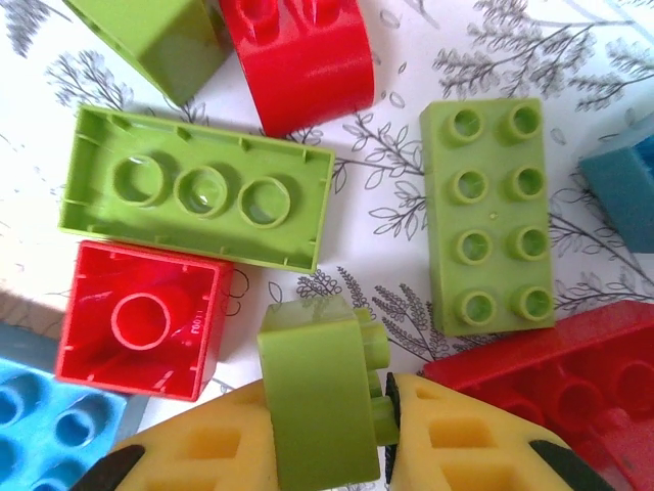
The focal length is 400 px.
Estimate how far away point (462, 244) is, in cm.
10.7
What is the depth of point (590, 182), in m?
0.12
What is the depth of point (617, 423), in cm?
7.8
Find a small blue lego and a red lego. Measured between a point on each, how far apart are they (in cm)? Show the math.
Small blue lego: pixel (57, 427), depth ≈ 8.8 cm
Red lego: pixel (144, 321), depth ≈ 9.6 cm
Offset in the image plane ≈ 2.8 cm
Depth offset = 9.6 − 8.8 = 0.8 cm
Total distance = √(offset in the image plane² + depth offset²) = √(2.8² + 0.8²) = 2.9 cm
